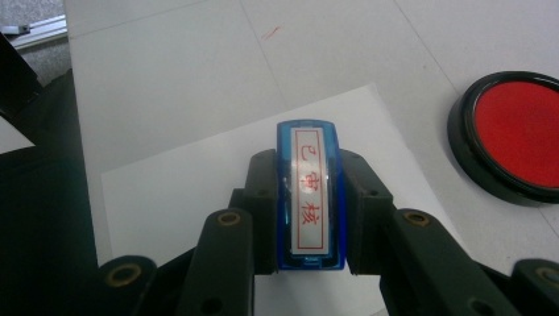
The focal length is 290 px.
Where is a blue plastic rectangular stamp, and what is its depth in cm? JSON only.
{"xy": [311, 207], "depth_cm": 8.2}
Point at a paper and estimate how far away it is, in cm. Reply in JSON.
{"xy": [169, 188], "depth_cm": 14.0}
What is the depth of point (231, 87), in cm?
16.0
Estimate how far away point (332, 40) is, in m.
0.171
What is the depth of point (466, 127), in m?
0.137
